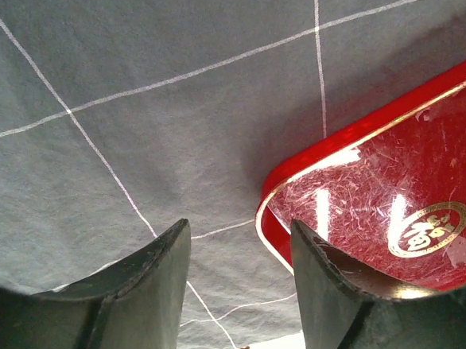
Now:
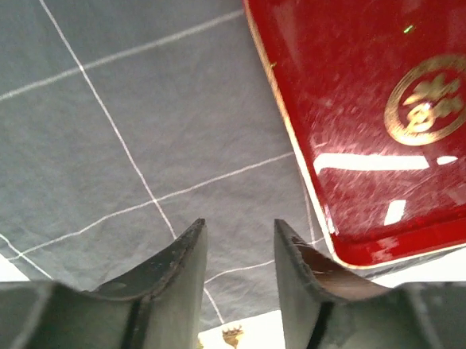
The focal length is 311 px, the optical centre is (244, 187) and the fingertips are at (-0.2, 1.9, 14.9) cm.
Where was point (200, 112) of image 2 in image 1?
[221, 157]
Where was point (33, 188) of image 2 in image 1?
[19, 242]
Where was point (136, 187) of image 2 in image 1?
[142, 235]
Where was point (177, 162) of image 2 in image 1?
[191, 210]
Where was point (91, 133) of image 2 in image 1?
[85, 182]
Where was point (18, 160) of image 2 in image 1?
out of view
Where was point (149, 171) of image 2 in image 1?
[158, 219]
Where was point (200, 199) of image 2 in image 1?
[217, 244]
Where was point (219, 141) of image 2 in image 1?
[241, 187]
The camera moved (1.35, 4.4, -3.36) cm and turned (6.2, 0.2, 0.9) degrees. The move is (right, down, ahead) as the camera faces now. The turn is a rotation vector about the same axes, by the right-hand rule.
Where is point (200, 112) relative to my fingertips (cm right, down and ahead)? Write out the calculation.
In image 1: (221, 157)
Lens distortion: small
Without the rotation = (221, 157) rotated by (-6.2, -0.2, -0.9) degrees = (220, 191)
Parallax in y = 191 - 112 = 79 px
Pixels from centre = 191 - 187 = 4 px
Depth = (focal length × move down - pixels from centre × move ahead) / parallax = (311 × 4.4 - 4 × (-3.36)) / 79 = (1368.4 - (-13.44)) / 79 = 1381.84 / 79 = 17.5 cm
Right of the camera = (x - centre x) × depth / focal length = (200 - 244) × 17.5 / 311 = -2.5 cm
Down from the camera = (y - centre y) × depth / focal length = (112 - 187) × 17.5 / 311 = -4.2 cm
From the fingertips = (right, down, depth) - fingertips = (-2.5, -4.2, 17.5) - (-0.2, 1.9, 14.9) = (-2.3, -6.1, 2.6) cm
Between the fingers? no
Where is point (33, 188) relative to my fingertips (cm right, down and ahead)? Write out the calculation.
In image 1: (19, 242)
Lens distortion: small
Without the rotation = (19, 242) rotated by (-6.2, -0.2, -0.9) degrees = (13, 281)
Parallax in y = 281 - 188 = 93 px
Pixels from centre = 281 - 187 = 94 px
Depth = (focal length × move down - pixels from centre × move ahead) / parallax = (311 × 4.4 - 94 × (-3.36)) / 93 = (1368.4 - (-315.84)) / 93 = 1684.24 / 93 = 18.1 cm
Right of the camera ≈ -12.4 cm
Down from the camera ≈ 0.1 cm
From the fingertips = (right, down, depth) - fingertips = (-12.4, 0.1, 18.1) - (-0.2, 1.9, 14.9) = (-12.2, -1.8, 3.2) cm
Between the fingers? no
